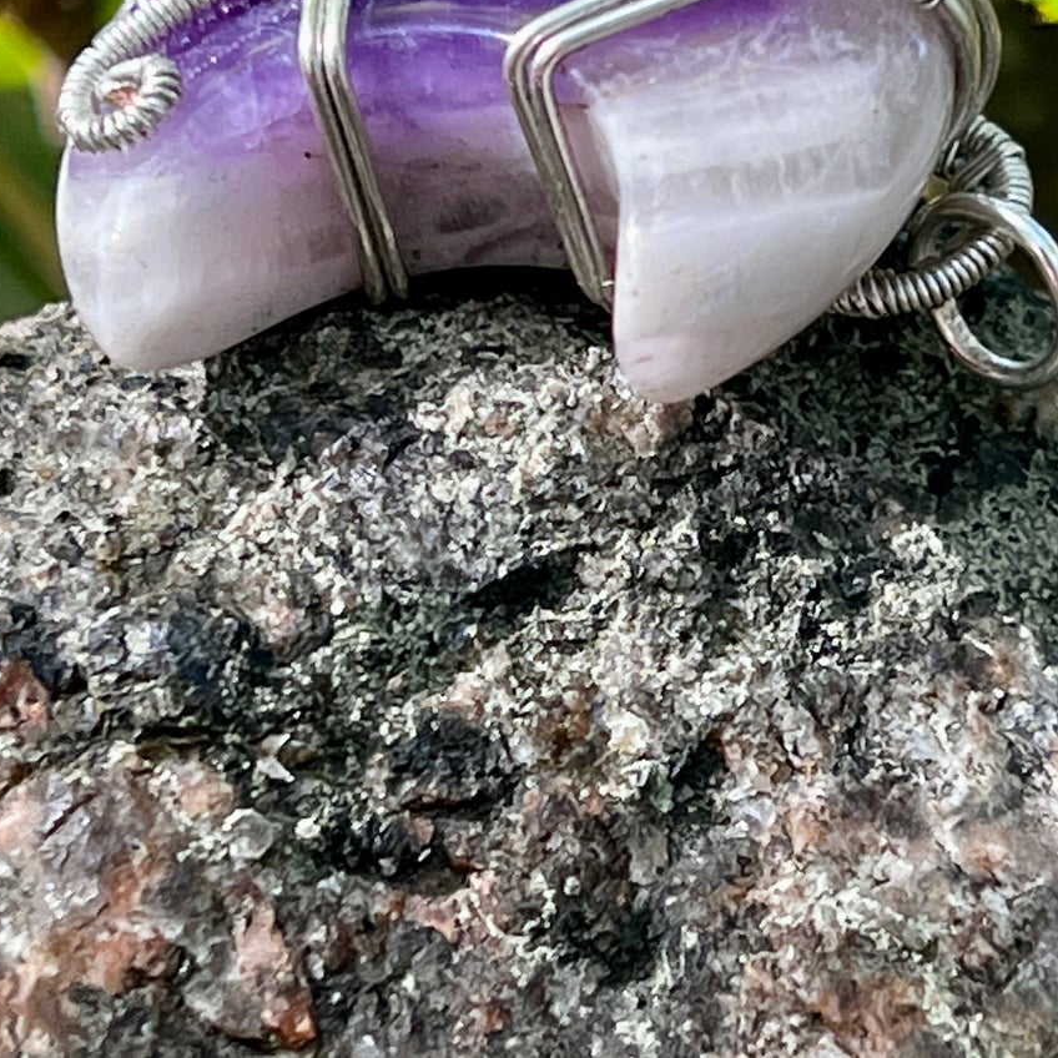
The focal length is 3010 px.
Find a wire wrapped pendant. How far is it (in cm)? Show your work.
Position in the image: (557, 90)
Opposite edges: (66, 97), (990, 82)
Size in pixels = √((990 - 66)² + (97 - 82)²) = 924 px
Actual size ≈ 3.1 cm
Distance from the camera = focal length · actual size / size in pixels = 3010 · 3.1 / 924 = 10.1 cm
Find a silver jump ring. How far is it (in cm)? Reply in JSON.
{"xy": [1046, 272], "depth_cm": 10.2}
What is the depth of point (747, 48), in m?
0.099
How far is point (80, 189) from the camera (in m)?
0.101
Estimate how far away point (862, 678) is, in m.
0.096
